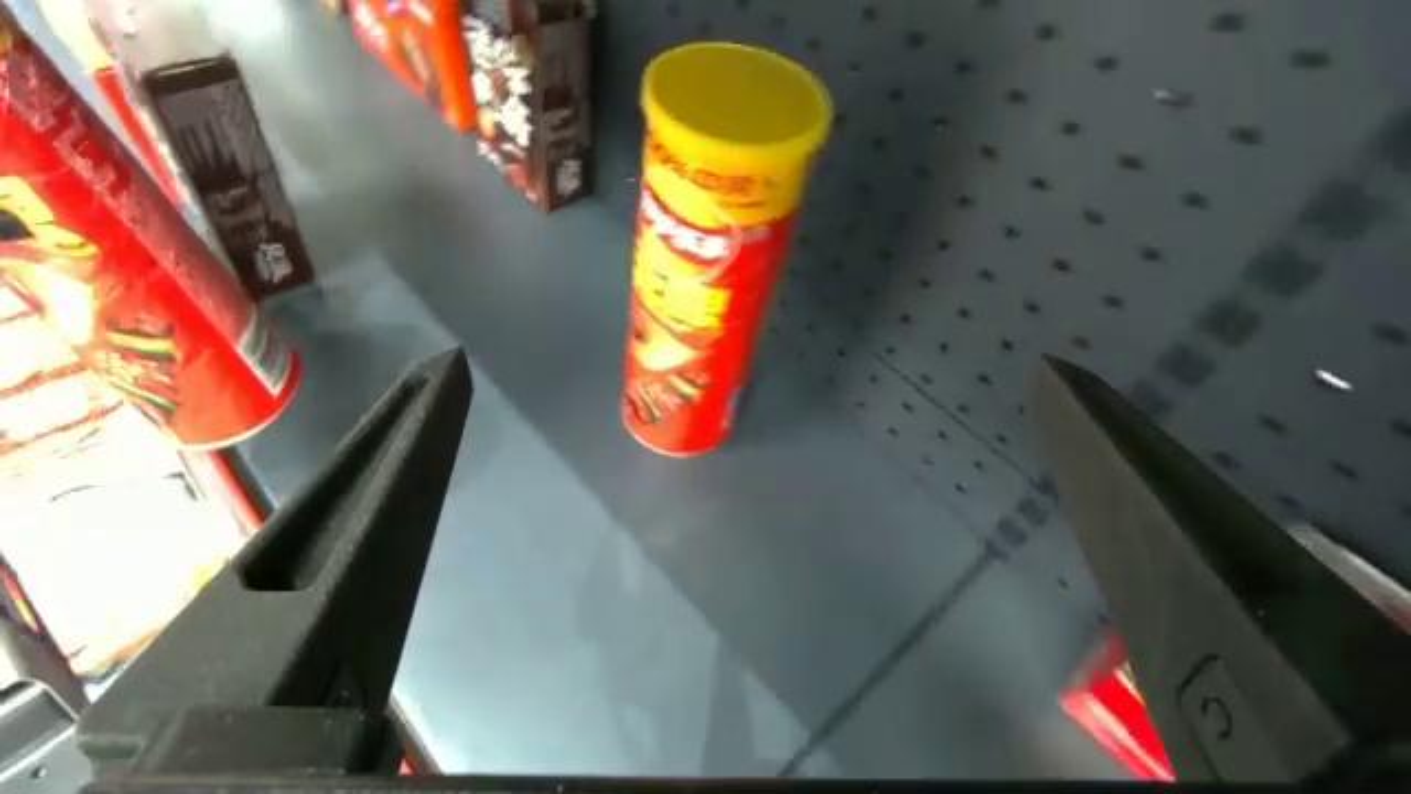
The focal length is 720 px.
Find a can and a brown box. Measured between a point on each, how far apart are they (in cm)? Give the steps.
Can: pixel (111, 265), depth ≈ 24.6 cm
Brown box: pixel (545, 51), depth ≈ 43.8 cm
Offset across the image ≈ 19.8 cm
Depth offset = 43.8 − 24.6 = 19.2 cm
Straight-line distance = √(offset across the image² + depth offset²) = √(19.8² + 19.2²) = 27.6 cm
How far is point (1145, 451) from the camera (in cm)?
9.7
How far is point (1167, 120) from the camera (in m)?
0.244
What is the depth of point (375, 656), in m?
0.085
